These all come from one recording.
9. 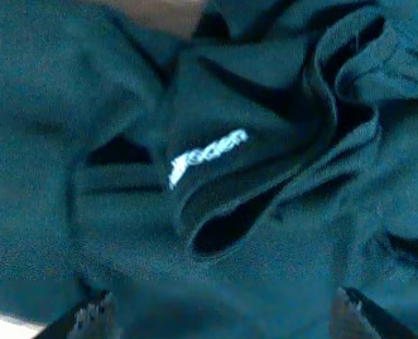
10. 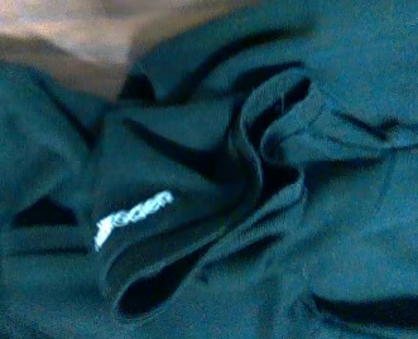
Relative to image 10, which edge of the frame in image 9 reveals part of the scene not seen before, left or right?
left
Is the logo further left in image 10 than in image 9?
yes
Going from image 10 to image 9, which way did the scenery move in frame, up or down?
up
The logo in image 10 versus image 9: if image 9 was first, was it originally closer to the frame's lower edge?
no
